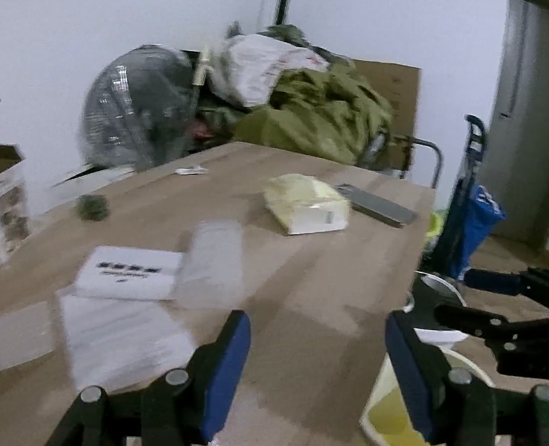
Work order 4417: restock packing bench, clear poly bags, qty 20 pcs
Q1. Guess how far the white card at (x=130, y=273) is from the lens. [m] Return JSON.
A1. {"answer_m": 0.29}

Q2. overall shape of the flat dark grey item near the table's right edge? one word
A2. rectangular

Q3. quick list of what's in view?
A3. table, white packets, phone-like dark slab, green fabric, bucket, gripper

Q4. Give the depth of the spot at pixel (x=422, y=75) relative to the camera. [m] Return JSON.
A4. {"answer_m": 1.68}

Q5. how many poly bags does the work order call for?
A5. The work order calls for 20 pcs.

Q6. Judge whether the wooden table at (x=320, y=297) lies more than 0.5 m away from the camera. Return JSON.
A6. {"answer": false}

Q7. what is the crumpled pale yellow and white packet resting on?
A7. It's resting on the table.

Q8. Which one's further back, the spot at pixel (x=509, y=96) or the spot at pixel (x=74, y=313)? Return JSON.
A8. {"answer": "spot at pixel (x=509, y=96)"}

